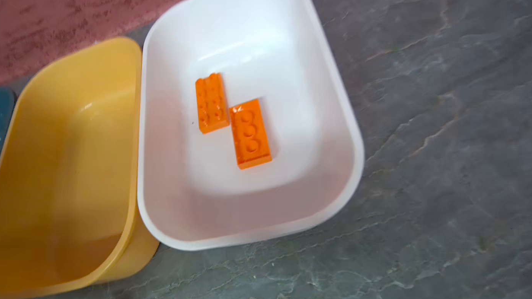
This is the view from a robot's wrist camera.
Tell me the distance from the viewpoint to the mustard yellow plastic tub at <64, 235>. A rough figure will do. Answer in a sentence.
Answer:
The mustard yellow plastic tub at <64, 235> appears at a camera distance of 28 centimetres.
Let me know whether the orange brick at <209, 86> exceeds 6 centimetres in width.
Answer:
no
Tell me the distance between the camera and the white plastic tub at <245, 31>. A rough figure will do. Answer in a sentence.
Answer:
The camera sees the white plastic tub at <245, 31> at a depth of 30 centimetres.
